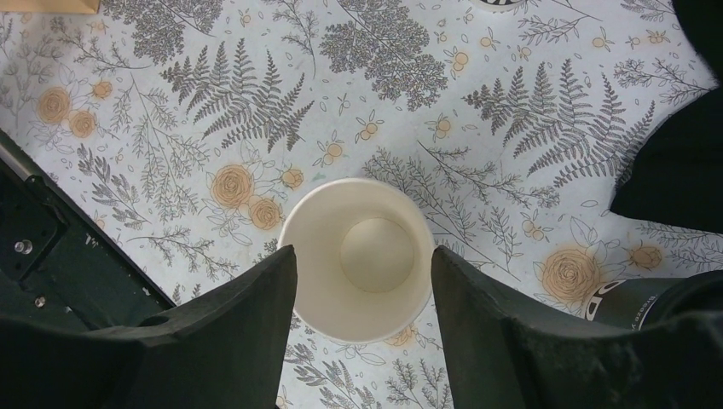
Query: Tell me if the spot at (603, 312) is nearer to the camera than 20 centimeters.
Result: No.
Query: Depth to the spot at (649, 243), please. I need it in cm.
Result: About 27.6 centimeters.
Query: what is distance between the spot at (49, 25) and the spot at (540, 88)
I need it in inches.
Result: About 19.2 inches.
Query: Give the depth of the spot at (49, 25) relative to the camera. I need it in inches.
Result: About 15.0 inches.
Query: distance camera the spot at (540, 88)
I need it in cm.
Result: About 29.9 centimeters.
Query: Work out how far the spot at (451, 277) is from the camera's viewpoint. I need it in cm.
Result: About 11.5 centimeters.
